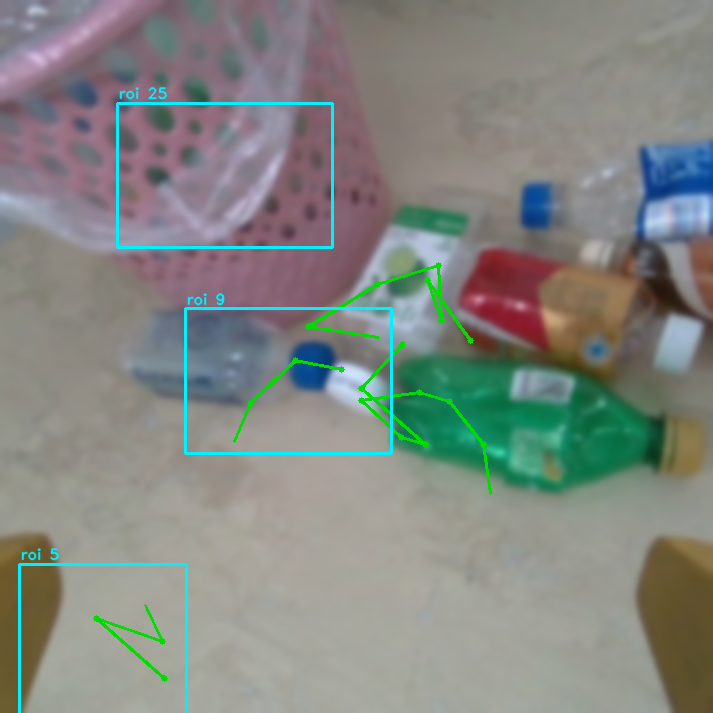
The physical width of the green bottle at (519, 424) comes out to 65 mm.
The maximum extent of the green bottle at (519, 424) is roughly 158 mm.
